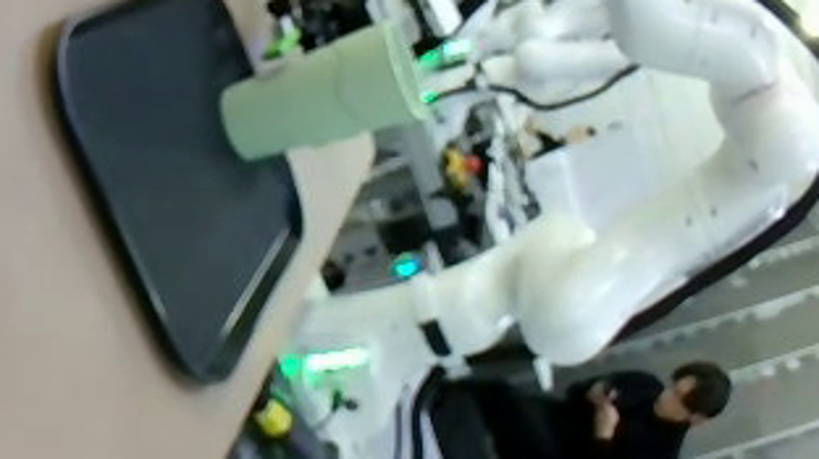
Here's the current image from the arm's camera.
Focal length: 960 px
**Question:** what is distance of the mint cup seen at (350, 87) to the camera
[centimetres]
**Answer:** It's about 76.5 cm away.

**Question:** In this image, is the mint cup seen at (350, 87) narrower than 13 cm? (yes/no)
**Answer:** yes

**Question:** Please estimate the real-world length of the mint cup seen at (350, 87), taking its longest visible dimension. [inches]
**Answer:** Approximately 6.5 in.

